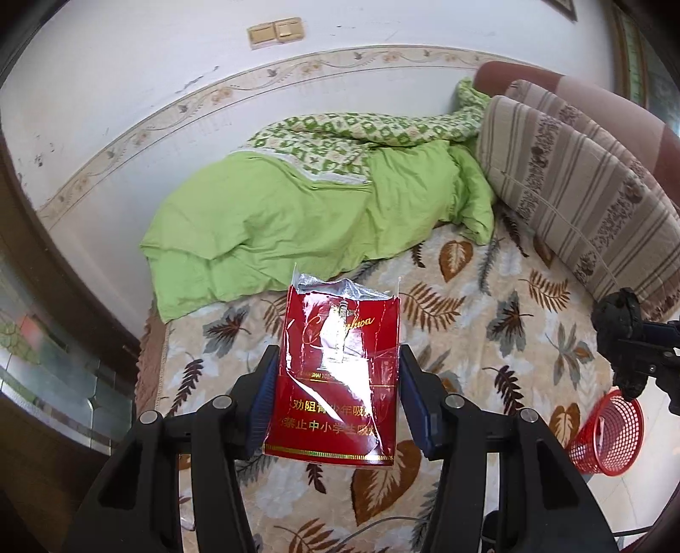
<question>Is the distance from the camera to the spot at column 152, row 172 greater than the distance to the spot at column 353, row 339? (Y/N)</question>
<answer>Y.</answer>
<question>what's the real distance the spot at column 353, row 339 to the spot at column 291, row 178
Use a full sentence.</question>
<answer>The 3D distance between the spot at column 353, row 339 and the spot at column 291, row 178 comes to 24.1 inches.</answer>
<question>Depth reading at the spot at column 485, row 321? Use a full sentence.</question>
<answer>The spot at column 485, row 321 lies at roughly 20.6 inches from the camera.</answer>
<question>Which object, the spot at column 291, row 178 or the spot at column 368, row 407, has more distance to the camera? Use a full sentence.</question>
<answer>In terms of distance to the camera, between the spot at column 291, row 178 and the spot at column 368, row 407 the larger belongs to the spot at column 291, row 178.</answer>
<question>What is the true 3D distance from the spot at column 238, row 119 to the spot at column 485, row 321? Use a full sentence.</question>
<answer>A straight line from the spot at column 238, row 119 to the spot at column 485, row 321 would be 35.5 inches long.</answer>
<question>So how far away from us is the spot at column 238, row 119 in this picture? Use a full sentence.</question>
<answer>The depth of the spot at column 238, row 119 is 26.3 inches.</answer>
